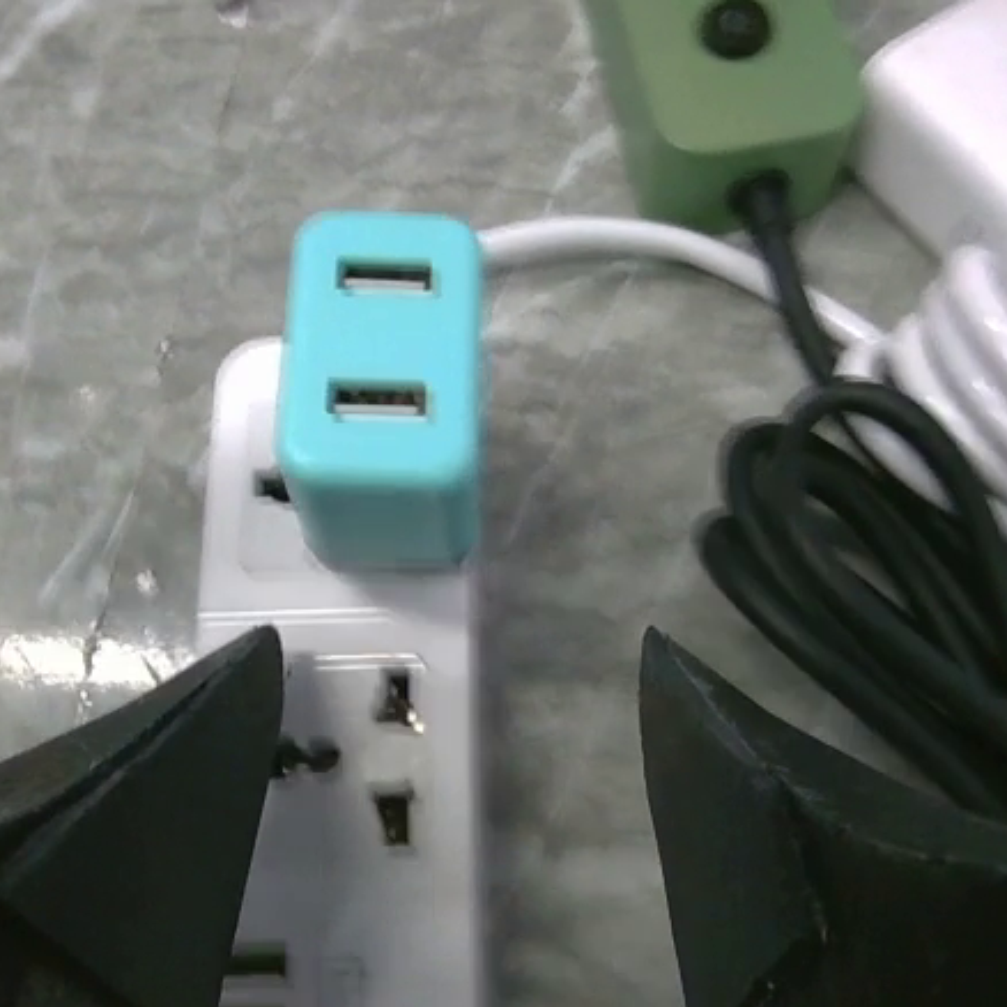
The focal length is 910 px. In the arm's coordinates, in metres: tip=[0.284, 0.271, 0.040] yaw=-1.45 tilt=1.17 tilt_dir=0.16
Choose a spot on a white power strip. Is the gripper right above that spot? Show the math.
White power strip: pixel (359, 948)
Spot straight below the gripper: (453, 658)
Offset right in the picture ≈ -0.013 m
Offset up in the picture ≈ -0.044 m
Picture right, in the arm's axes = (cos(yaw), sin(yaw)) = (cos(-1.45), sin(-1.45)) = (0.121, -0.993)
Picture up, in the arm's axes = (-sin(yaw), cos(yaw)) = (0.993, 0.121)
Move = offset right × picture right + offset up × picture up = -0.013 × (0.121, -0.993) + (-0.044) × (0.993, 0.121) = (-0.045, 0.008) m
New position = tip + move = (0.284, 0.271) + (-0.045, 0.008) = (0.239, 0.279) m
Length of the move = √((-0.045)² + 0.008²) = 0.046 m
Lined up (within 0.02 m)? 0.046 ≥ 0.02, so no
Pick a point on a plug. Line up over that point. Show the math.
Plug: pixel (380, 389)
Spot straight below the gripper: (453, 658)
Offset right in the picture ≈ -0.006 m
Offset up in the picture ≈ 0.032 m
Picture right, in the arm's axes = (cos(yaw), sin(yaw)) = (cos(-1.45), sin(-1.45)) = (0.121, -0.993)
Picture up, in the arm's axes = (-sin(yaw), cos(yaw)) = (0.993, 0.121)
Move = offset right × picture right + offset up × picture up = -0.006 × (0.121, -0.993) + 0.032 × (0.993, 0.121) = (0.031, 0.010) m
New position = tip + move = (0.284, 0.271) + (0.031, 0.010) = (0.315, 0.281) m
Length of the move = √(0.031² + 0.010²) = 0.033 m
Lined up to begin with (within 0.02 m)? 0.033 ≥ 0.02, so no
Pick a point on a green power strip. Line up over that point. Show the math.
Green power strip: pixel (732, 90)
Spot straight below the gripper: (453, 658)
Offset right in the picture ≈ 0.056 m
Offset up in the picture ≈ 0.123 m
Picture right, in the arm's axes = (cos(yaw), sin(yaw)) = (cos(-1.45), sin(-1.45)) = (0.121, -0.993)
Picture up, in the arm's axes = (-sin(yaw), cos(yaw)) = (0.993, 0.121)
Move = offset right × picture right + offset up × picture up = 0.056 × (0.121, -0.993) + 0.123 × (0.993, 0.121) = (0.129, -0.041) m
New position = tip + move = (0.284, 0.271) + (0.129, -0.041) = (0.413, 0.230) m
Length of the move = √(0.129² + (-0.041)²) = 0.135 m
Lined up to begin with (within 0.02 m)? 0.135 ≥ 0.02, so no
